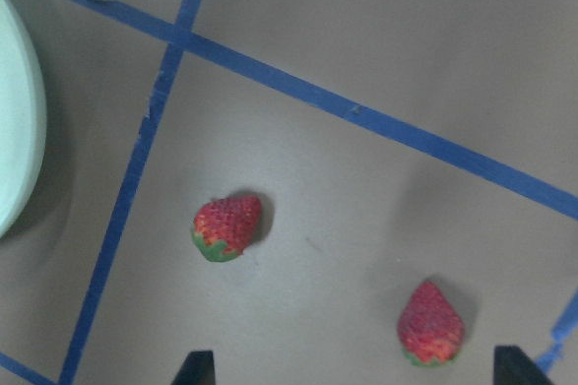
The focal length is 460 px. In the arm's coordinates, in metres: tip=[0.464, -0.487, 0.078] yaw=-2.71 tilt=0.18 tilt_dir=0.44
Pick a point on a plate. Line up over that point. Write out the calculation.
Plate: pixel (23, 104)
Where the gripper would land: (368, 289)
Gap right in the picture ≈ -0.183 m
Gap up in the picture ≈ 0.101 m
Picture right, in the arm's axes = (cos(yaw), sin(yaw)) = (cos(-2.71), sin(-2.71)) = (-0.908, -0.418)
Picture up, in the arm's axes = (-sin(yaw), cos(yaw)) = (0.418, -0.908)
Move = gap right × picture right + gap up × picture up = -0.183 × (-0.908, -0.418) + 0.101 × (0.418, -0.908) = (0.208, -0.015) m
Goal = tip + move = (0.464, -0.487) + (0.208, -0.015) = (0.672, -0.502) m
Length of the move = √(0.208² + (-0.015)²) = 0.209 m
Already lined up (within 0.02 m)? 0.209 ≥ 0.02, so no
